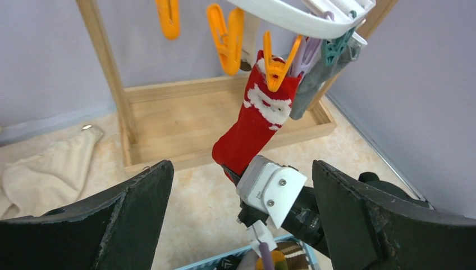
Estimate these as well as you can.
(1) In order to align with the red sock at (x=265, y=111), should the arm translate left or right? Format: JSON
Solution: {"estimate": "right"}
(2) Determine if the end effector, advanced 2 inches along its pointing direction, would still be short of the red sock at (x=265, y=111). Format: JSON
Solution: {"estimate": true}
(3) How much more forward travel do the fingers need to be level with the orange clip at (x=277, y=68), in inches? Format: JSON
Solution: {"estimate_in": 4.6}
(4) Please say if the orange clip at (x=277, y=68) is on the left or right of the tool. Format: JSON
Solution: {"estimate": "right"}
